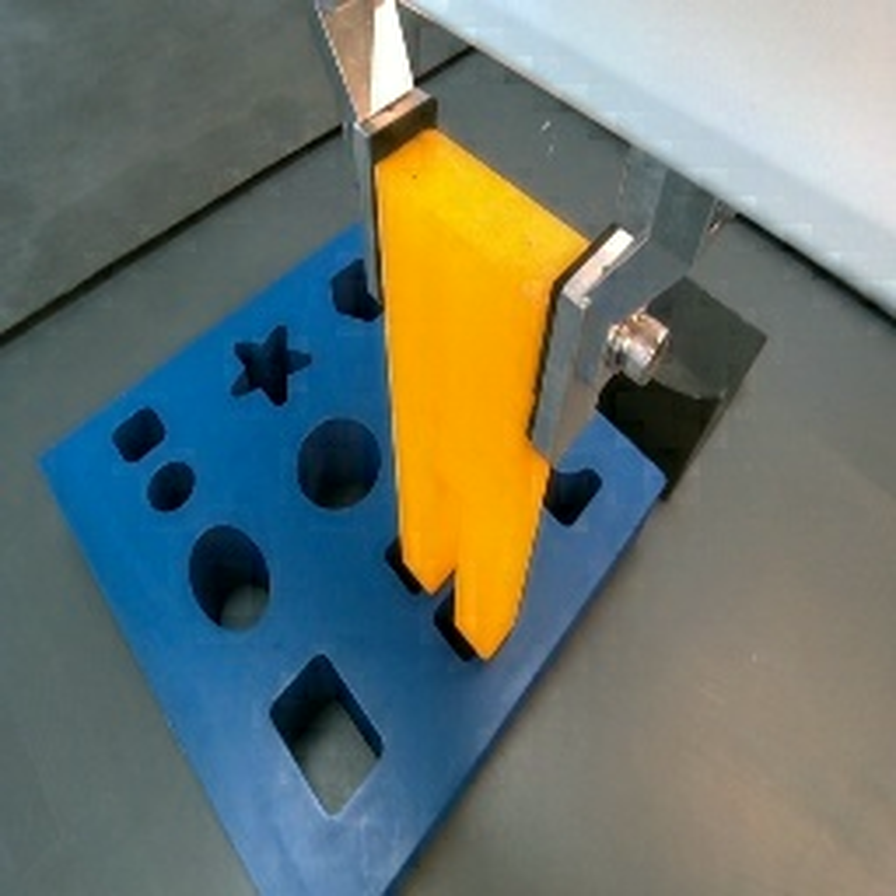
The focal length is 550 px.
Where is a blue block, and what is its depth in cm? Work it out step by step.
Pixel: (257, 463)
Edges: (111, 407), (510, 716)
Apparent size = √((510 − 111)² + (716 − 407)²) = 505 px
True size ≈ 23.0 cm
Distance = focal length × true size ÷ apparent size = 550 × 23.0 ÷ 505 = 25.0 cm
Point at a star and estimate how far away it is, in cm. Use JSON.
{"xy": [267, 365], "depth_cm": 31.7}
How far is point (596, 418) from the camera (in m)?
0.292
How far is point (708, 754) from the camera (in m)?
0.266
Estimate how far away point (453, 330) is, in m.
0.131
